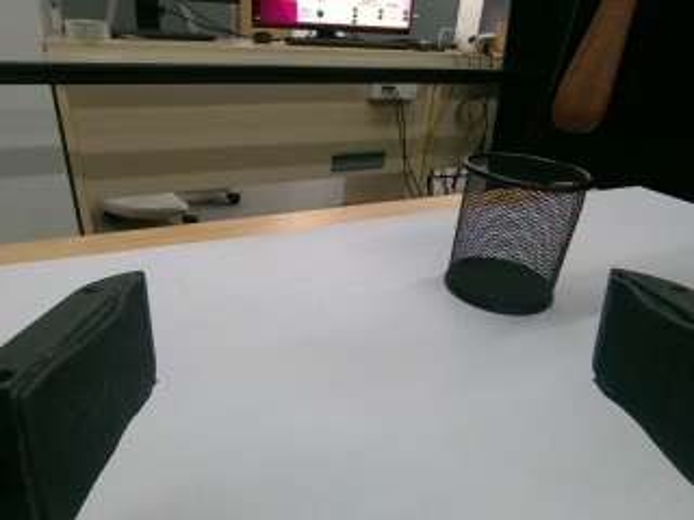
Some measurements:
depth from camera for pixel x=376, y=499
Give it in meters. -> about 0.201 meters
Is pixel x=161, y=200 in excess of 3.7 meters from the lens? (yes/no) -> no
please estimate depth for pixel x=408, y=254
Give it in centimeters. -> about 42.7 centimeters
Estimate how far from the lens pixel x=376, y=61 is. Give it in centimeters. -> about 143.8 centimeters
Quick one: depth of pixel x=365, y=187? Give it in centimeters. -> about 206.1 centimeters
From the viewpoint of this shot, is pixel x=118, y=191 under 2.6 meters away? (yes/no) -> yes
